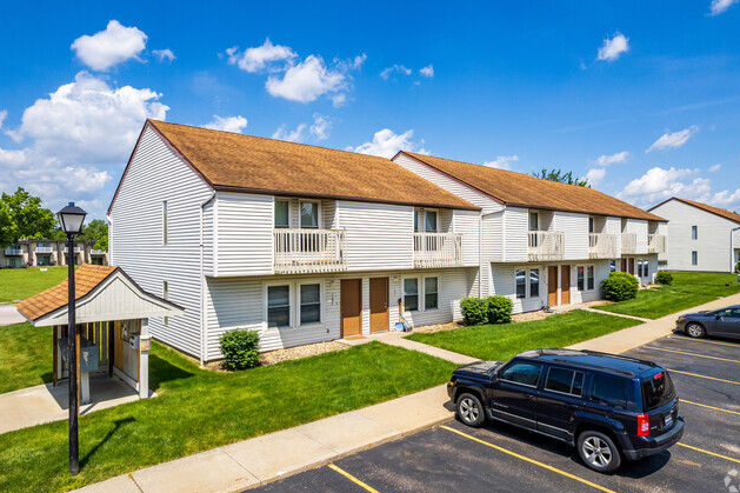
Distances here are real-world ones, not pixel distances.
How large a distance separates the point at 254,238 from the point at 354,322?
589 centimetres

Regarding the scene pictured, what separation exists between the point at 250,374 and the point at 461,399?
650 cm

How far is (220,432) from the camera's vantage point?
8.82 metres

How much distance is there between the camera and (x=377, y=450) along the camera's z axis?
8.33m

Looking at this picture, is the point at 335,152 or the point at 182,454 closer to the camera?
the point at 182,454

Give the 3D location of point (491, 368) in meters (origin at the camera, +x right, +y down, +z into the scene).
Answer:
(2.66, 2.69, 9.65)

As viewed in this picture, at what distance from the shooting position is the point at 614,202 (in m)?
35.9

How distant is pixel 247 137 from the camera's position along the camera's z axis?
2081 centimetres

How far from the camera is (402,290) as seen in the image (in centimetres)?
1950

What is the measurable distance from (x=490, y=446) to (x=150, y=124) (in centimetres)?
1728

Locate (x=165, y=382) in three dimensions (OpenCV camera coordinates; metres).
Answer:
(-5.66, 3.77, 12.23)

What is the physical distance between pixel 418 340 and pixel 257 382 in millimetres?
7107

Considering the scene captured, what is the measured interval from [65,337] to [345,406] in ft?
27.2

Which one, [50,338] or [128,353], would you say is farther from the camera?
[50,338]

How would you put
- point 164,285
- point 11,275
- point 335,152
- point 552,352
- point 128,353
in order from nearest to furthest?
point 552,352
point 128,353
point 164,285
point 335,152
point 11,275

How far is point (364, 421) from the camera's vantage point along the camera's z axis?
9.47 m

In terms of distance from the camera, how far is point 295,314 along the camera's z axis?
16121 millimetres

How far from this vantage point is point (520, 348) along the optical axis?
15.7 m

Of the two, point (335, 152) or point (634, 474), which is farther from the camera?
point (335, 152)

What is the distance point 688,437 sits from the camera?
8798mm

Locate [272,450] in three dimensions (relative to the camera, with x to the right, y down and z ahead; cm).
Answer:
(-180, 377, 817)

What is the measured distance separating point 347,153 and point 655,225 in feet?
94.1

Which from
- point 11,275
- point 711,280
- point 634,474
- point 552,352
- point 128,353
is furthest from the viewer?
point 11,275
